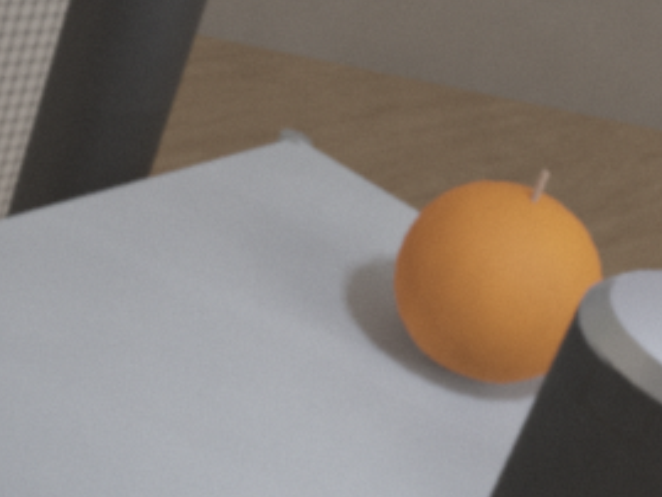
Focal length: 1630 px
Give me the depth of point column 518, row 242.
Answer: 48.5 cm from the camera.
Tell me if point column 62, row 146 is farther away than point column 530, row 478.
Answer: Yes
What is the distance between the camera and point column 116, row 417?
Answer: 44.0 cm or so.
